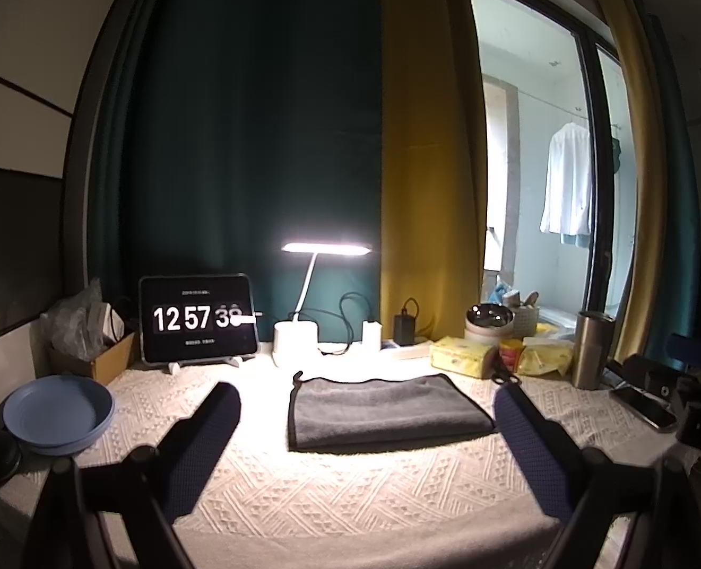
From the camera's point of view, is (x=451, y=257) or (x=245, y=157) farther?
(x=451, y=257)

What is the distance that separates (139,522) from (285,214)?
0.670 meters

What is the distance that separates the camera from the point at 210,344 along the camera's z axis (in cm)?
60.5

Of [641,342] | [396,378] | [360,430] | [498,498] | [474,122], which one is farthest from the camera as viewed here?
[641,342]

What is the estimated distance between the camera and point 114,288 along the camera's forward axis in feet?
1.953

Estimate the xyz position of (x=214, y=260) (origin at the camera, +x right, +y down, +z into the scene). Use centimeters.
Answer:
(-29.9, -5.4, 66.8)

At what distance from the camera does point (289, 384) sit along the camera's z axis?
1.827 ft

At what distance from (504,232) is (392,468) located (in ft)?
8.037

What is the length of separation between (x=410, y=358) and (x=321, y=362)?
20.1cm

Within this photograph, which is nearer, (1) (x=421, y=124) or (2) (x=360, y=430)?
(2) (x=360, y=430)

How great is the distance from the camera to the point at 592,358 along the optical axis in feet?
1.601

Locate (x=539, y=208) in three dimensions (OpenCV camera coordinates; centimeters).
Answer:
(157.3, -65.7, 233.4)

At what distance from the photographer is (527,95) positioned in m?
2.133

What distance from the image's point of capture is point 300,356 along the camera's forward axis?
665 millimetres

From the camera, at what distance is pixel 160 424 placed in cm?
37.5

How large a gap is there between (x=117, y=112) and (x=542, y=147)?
9.288 feet

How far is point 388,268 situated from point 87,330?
0.644m

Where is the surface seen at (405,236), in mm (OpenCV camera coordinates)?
(127, -112, 745)

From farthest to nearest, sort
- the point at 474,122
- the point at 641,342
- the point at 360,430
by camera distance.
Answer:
the point at 641,342 > the point at 474,122 > the point at 360,430

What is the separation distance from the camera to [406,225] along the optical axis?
0.741 metres

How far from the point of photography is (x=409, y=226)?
742mm

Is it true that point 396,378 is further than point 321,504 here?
Yes

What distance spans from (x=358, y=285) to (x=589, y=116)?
4.130ft
